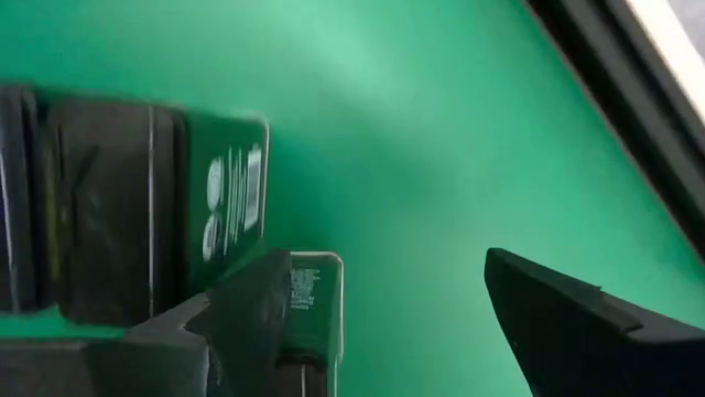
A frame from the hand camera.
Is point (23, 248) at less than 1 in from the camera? no
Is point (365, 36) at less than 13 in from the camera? yes
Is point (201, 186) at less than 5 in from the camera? yes
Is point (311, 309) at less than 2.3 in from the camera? no
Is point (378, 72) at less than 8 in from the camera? yes
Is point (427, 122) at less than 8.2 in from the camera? yes
